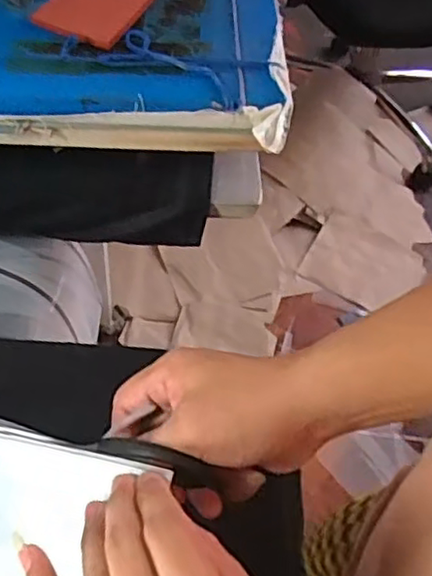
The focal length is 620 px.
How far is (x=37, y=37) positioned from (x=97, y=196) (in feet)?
0.548

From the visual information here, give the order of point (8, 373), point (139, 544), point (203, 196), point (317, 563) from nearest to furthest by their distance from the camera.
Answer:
point (139, 544) < point (8, 373) < point (203, 196) < point (317, 563)

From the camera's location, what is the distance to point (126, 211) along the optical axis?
0.583 m

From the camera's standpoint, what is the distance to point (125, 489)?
1.081 ft

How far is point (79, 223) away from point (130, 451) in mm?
280

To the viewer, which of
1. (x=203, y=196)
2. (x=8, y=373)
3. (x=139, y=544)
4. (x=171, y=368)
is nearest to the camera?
(x=139, y=544)

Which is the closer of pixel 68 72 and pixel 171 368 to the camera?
pixel 171 368

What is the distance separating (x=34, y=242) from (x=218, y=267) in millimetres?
926

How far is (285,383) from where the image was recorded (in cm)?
36.4

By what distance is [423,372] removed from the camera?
1.204 ft

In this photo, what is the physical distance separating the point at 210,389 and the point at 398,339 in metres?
0.103

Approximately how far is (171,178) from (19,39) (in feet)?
0.632

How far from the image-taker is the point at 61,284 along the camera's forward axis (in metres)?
0.624

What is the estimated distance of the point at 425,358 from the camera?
0.366 m

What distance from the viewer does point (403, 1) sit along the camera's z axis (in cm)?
153.7

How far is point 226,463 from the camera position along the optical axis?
1.194 ft

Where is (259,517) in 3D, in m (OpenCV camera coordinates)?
(0.023, 0.141, 0.459)

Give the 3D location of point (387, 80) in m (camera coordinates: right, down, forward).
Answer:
(0.509, -0.623, 1.870)

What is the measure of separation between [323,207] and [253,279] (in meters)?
0.303

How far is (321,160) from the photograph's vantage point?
5.556 ft

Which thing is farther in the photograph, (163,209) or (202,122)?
(163,209)

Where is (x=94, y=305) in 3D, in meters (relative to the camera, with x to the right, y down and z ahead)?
(-0.127, 0.016, 0.658)

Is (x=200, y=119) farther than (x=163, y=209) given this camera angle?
No
